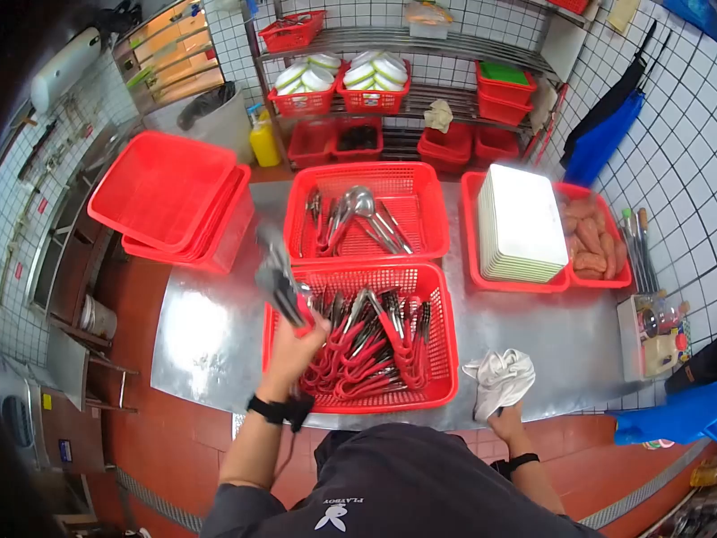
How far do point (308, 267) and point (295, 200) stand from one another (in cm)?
22.3

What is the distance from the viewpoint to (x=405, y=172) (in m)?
0.88

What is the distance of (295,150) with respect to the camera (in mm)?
2136

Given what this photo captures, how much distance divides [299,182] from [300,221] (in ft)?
0.45

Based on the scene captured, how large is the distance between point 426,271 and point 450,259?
16.9cm

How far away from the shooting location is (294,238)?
0.73m

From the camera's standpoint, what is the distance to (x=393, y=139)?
229.8cm

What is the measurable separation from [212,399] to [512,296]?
95.9 centimetres

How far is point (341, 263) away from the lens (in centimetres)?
69.9

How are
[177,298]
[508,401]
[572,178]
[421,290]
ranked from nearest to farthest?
[508,401]
[421,290]
[177,298]
[572,178]

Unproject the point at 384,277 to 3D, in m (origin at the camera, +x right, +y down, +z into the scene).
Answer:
(0.070, 0.024, 0.736)

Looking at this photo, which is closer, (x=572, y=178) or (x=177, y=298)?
(x=177, y=298)

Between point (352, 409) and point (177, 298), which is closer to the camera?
point (352, 409)

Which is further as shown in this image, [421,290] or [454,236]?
[454,236]

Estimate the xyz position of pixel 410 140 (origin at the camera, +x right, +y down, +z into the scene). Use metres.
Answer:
(0.441, -1.169, 2.278)

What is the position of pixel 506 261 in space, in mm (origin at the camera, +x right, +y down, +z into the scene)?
(344, -19, 578)

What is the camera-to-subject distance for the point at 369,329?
2.222ft

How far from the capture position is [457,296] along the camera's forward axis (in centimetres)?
73.1

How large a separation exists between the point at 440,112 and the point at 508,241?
1.32 m

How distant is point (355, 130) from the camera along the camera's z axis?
2.08m

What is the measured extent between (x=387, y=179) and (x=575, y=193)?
0.74m

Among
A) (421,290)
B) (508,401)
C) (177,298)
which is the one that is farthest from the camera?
(177,298)

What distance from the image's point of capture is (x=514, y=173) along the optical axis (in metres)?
0.66
